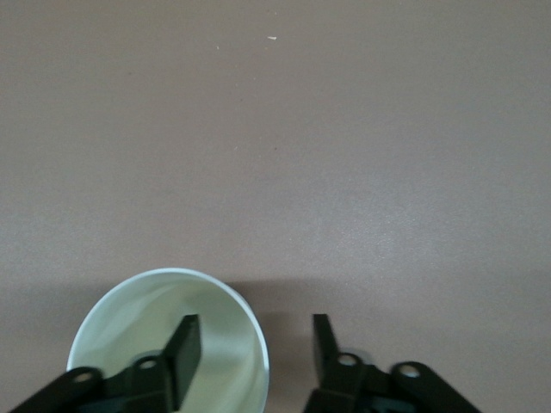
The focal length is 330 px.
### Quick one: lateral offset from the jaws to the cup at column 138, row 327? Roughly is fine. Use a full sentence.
The left/right gap between the gripper fingers and the cup at column 138, row 327 measures 0.06 metres left.

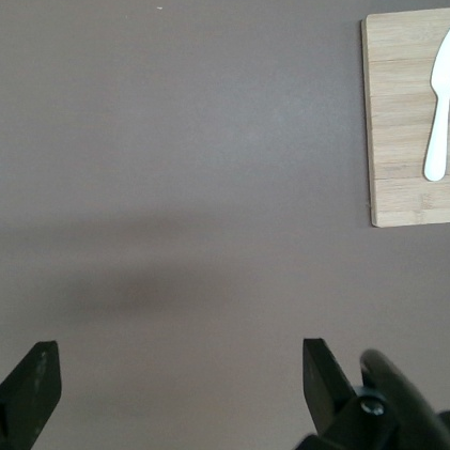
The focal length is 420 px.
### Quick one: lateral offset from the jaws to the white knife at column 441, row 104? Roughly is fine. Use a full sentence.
The left/right gap between the gripper fingers and the white knife at column 441, row 104 measures 0.27 metres right.

